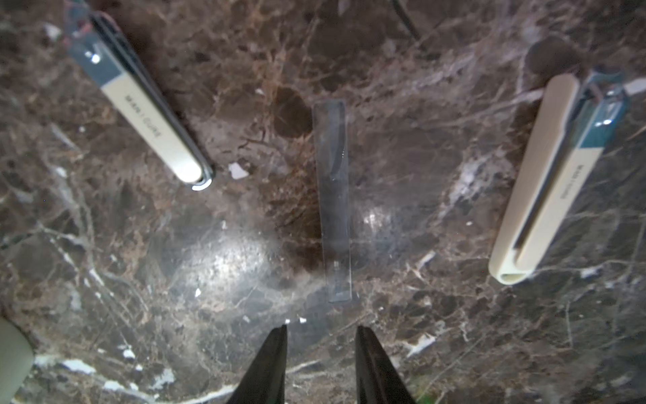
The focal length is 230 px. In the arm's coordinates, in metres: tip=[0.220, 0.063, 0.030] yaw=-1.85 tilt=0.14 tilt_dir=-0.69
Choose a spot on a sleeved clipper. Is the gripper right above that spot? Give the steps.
Sleeved clipper: pixel (545, 175)
Going straight down, the gripper lands at: (318, 296)
Offset right in the picture: about 0.090 m
Offset up in the picture: about 0.060 m
Picture right, in the arm's axes = (cos(yaw), sin(yaw)) = (cos(-1.85), sin(-1.85)) = (-0.276, -0.961)
Picture up, in the arm's axes = (-sin(yaw), cos(yaw)) = (0.961, -0.276)
Move = offset right * picture right + offset up * picture up = 0.090 * (-0.276, -0.961) + 0.060 * (0.961, -0.276) = (0.033, -0.103) m
Goal = tip + move = (0.220, 0.063) + (0.033, -0.103) = (0.253, -0.040) m
Length of the move = sqrt(0.033^2 + (-0.103)^2) = 0.108 m
Lined up (within 0.02 m)? 0.108 >= 0.02, so no
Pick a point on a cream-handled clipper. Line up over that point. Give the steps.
Cream-handled clipper: pixel (150, 115)
Going straight down, the gripper lands at: (318, 296)
Offset right in the picture: about -0.057 m
Offset up in the picture: about 0.080 m
Picture right, in the arm's axes = (cos(yaw), sin(yaw)) = (cos(-1.85), sin(-1.85)) = (-0.276, -0.961)
Picture up, in the arm's axes = (-sin(yaw), cos(yaw)) = (0.961, -0.276)
Move = offset right * picture right + offset up * picture up = -0.057 * (-0.276, -0.961) + 0.080 * (0.961, -0.276) = (0.093, 0.033) m
Goal = tip + move = (0.220, 0.063) + (0.093, 0.033) = (0.313, 0.096) m
Length of the move = sqrt(0.093^2 + 0.033^2) = 0.099 m
Lined up before moving (within 0.02 m)? 0.099 >= 0.02, so no
